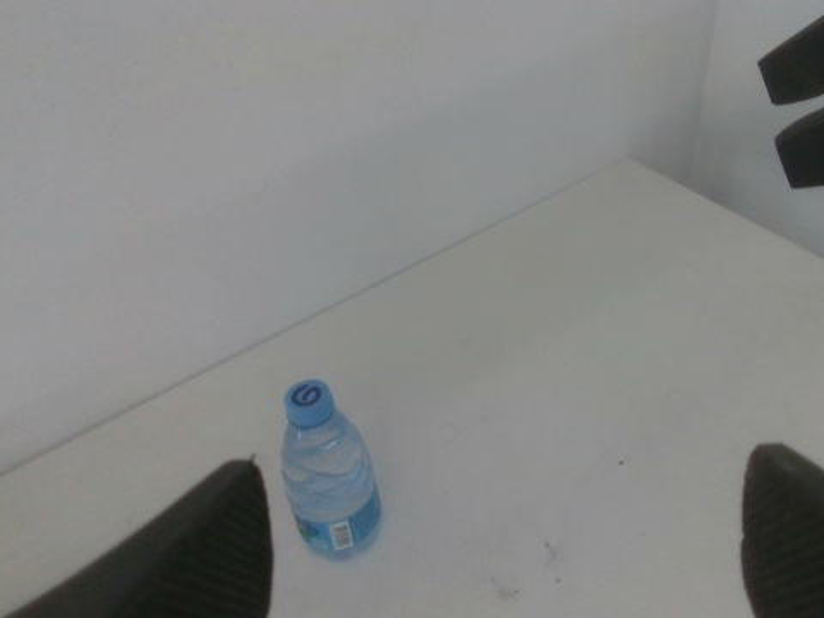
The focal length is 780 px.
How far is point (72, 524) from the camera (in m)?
0.644
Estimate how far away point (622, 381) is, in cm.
73.4
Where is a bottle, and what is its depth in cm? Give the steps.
Pixel: (332, 491)
Opposite edges: (284, 479), (369, 458)
Apparent span = √((369 − 284)² + (479 − 458)²) = 88 px
Actual span ≈ 6.0 cm
Depth = focal length × actual span / apparent span = 780 × 6.0 / 88 = 53.2 cm
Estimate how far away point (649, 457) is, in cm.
66.6
